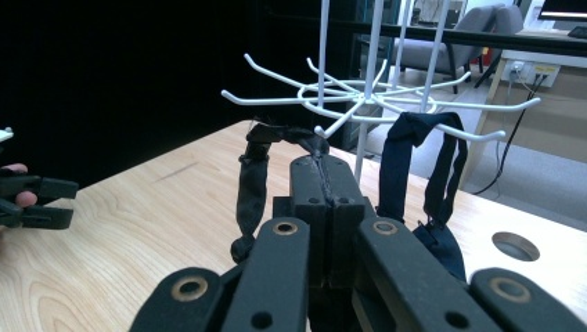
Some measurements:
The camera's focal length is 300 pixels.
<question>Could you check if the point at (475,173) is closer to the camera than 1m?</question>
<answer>no</answer>
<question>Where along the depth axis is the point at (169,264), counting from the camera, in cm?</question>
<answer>34.3cm</answer>
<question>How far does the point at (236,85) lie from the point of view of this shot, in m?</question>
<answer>1.364m</answer>
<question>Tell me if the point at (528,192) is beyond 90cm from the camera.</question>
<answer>yes</answer>
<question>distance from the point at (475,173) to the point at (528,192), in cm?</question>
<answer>25.0cm</answer>
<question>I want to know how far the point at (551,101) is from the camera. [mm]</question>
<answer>1142mm</answer>
